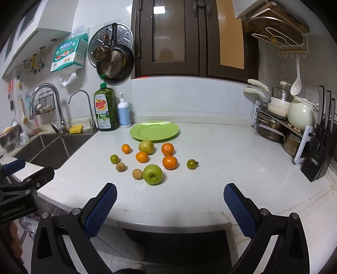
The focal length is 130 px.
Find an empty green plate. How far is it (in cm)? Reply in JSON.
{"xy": [155, 131], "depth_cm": 60.8}
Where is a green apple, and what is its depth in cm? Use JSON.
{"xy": [153, 174], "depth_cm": 29.9}
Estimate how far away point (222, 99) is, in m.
0.650
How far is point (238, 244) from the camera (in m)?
0.164
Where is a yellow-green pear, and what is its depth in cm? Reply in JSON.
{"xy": [146, 147], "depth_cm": 41.4}
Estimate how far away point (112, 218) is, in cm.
22.2
